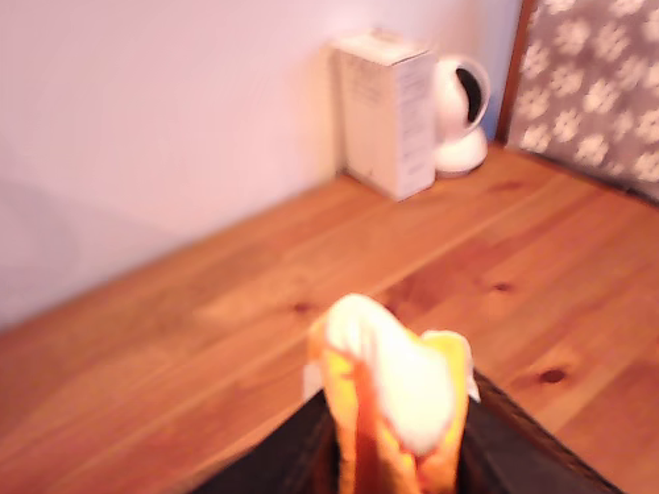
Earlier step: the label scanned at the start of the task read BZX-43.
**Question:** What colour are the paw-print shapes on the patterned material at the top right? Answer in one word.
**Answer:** White

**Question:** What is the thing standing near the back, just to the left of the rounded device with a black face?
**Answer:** A white box

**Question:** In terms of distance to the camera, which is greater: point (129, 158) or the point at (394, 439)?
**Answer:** Point (129, 158) is farther.

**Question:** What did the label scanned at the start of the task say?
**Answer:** BZX-43

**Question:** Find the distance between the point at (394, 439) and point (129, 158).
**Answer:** 47.4 cm or so.

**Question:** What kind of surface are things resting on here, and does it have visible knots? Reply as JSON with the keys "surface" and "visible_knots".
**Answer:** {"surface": "wood", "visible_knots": true}

